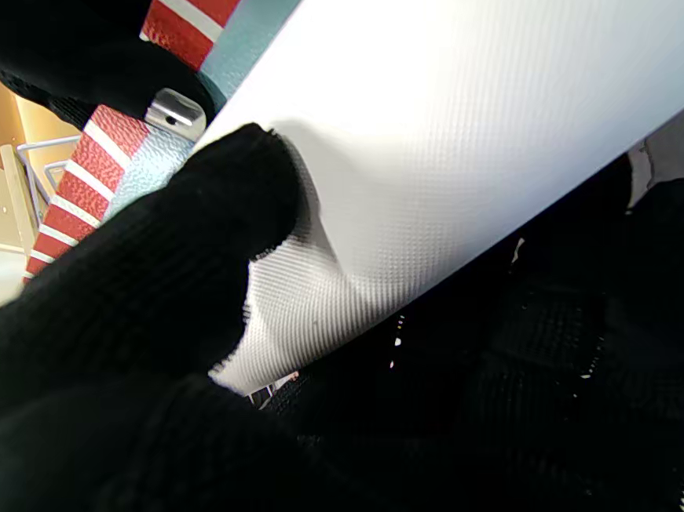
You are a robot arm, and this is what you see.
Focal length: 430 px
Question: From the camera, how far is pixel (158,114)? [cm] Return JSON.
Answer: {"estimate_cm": 12.6}

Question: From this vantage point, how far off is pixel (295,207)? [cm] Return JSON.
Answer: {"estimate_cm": 9.5}

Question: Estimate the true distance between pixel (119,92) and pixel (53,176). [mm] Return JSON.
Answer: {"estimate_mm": 292}

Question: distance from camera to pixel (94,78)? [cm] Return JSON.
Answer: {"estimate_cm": 11.6}

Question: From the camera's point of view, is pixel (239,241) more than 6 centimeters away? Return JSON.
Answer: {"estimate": true}

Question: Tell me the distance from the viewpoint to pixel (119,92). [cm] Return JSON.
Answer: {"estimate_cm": 12.0}

